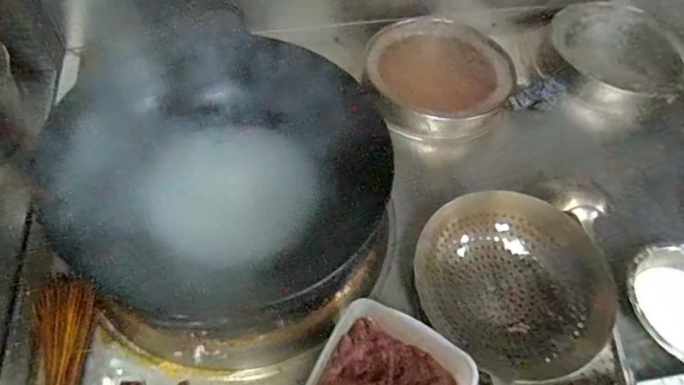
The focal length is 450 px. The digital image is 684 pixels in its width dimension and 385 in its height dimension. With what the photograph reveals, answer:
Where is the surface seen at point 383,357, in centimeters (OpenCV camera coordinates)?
(5.3, 22.1, 62.0)

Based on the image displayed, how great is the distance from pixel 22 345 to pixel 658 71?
4.074ft

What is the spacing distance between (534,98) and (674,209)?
0.30 meters

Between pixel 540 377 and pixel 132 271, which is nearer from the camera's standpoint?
pixel 132 271

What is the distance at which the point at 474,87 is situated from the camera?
0.95m

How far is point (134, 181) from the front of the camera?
24.33 inches

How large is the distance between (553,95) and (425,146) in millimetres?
275

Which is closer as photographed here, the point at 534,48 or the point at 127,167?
the point at 127,167

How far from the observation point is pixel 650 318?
71.1 cm

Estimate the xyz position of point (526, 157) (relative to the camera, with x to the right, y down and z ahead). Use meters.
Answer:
(0.364, -0.071, 0.958)

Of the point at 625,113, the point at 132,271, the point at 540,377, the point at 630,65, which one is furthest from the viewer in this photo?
the point at 630,65

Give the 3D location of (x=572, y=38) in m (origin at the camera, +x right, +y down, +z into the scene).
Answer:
(0.492, -0.333, 1.044)

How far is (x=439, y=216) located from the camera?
74.1 cm

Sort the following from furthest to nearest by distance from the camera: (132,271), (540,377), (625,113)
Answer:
(625,113)
(540,377)
(132,271)

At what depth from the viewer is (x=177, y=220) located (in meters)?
0.63

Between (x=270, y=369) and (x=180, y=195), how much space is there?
28.7 centimetres

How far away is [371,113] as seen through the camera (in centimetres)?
66.9

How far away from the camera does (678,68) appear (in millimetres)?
1001

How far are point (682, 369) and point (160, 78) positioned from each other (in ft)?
2.77

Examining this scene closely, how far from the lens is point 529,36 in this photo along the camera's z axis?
107.0 centimetres

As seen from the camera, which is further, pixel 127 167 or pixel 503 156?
pixel 503 156

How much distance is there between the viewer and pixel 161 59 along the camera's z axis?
0.66 meters

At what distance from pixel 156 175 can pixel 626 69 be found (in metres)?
0.97
